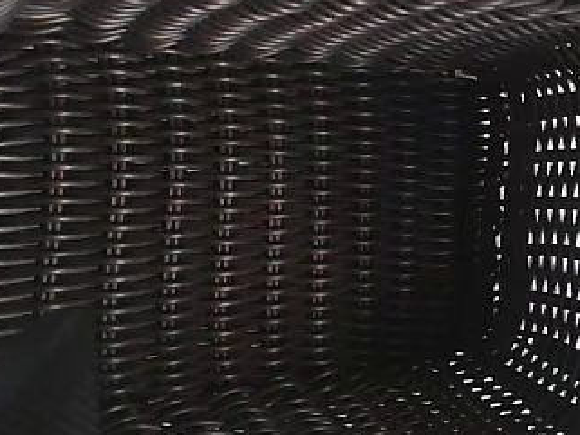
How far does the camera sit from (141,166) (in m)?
0.302

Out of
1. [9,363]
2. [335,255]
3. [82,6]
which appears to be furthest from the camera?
[335,255]

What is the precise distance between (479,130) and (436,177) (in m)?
0.028

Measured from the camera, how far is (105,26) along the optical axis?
0.885 feet

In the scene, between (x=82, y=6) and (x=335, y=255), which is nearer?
(x=82, y=6)

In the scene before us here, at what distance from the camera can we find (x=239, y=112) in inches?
12.40

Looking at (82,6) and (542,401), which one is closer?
(82,6)

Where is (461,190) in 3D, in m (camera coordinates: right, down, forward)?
(0.068, -0.011, 0.369)

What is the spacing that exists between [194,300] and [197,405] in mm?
34

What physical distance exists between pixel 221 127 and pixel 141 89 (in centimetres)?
3.0

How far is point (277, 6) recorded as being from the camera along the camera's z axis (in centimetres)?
24.8

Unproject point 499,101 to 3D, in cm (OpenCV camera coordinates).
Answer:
(8.4, -4.7, 37.0)

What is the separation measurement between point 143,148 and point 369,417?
0.120 m

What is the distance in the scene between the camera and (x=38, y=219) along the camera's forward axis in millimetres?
288

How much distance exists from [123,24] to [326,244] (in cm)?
11.5

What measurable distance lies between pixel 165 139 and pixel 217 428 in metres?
0.094

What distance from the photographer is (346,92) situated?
33.5 cm

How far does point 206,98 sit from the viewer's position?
1.012 feet

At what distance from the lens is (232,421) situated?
312mm

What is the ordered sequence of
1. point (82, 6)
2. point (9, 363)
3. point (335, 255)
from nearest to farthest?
point (9, 363)
point (82, 6)
point (335, 255)

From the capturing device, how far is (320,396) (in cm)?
33.4

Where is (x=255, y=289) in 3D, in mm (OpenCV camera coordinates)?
(-12, 25, 328)

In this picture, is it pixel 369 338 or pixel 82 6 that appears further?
pixel 369 338
